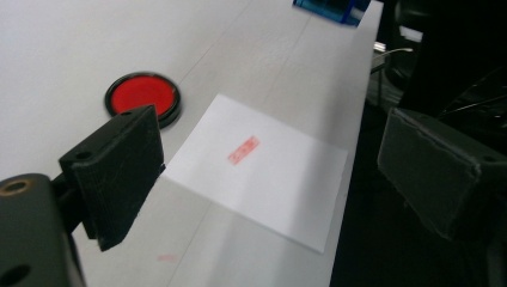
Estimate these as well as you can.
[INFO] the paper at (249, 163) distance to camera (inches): 9
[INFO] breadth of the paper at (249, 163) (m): 0.15
